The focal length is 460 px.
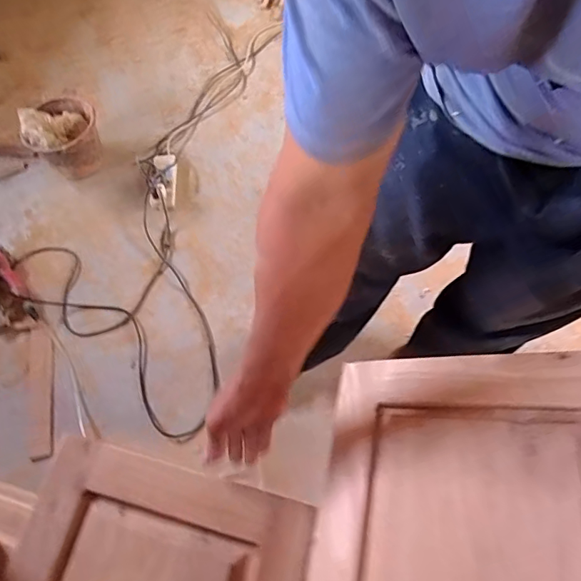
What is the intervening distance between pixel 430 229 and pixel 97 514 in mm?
575

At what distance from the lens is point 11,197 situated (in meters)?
1.436

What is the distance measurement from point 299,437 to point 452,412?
0.670 metres

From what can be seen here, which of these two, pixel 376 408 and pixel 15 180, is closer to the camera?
pixel 376 408

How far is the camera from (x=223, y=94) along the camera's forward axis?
159.6 cm

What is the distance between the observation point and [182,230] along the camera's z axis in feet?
4.595

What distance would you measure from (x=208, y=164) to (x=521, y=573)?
4.473ft

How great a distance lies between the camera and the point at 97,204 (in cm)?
137.8

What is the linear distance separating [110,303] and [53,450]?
417mm

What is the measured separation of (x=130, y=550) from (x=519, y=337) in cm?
64.9

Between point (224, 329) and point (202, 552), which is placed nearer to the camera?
point (202, 552)

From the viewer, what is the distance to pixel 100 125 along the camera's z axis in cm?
150.5

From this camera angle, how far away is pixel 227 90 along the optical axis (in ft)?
5.252

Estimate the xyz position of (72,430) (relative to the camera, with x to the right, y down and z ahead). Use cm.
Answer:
(-56.5, 36.1, 113.8)

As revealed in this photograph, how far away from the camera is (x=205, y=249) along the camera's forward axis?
138.1 centimetres

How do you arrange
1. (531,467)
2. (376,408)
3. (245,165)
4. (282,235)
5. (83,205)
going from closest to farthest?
1. (282,235)
2. (531,467)
3. (376,408)
4. (83,205)
5. (245,165)

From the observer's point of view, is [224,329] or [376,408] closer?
[376,408]

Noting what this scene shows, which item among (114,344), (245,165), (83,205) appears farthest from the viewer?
(245,165)

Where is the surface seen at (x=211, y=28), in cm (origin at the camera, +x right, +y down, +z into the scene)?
(-30.5, -100.8, 171.0)

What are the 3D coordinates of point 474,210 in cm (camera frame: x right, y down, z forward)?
(23.4, -10.3, 61.5)

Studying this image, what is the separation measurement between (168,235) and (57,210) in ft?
1.160

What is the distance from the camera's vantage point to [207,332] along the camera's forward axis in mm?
1266

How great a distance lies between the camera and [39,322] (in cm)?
125.2
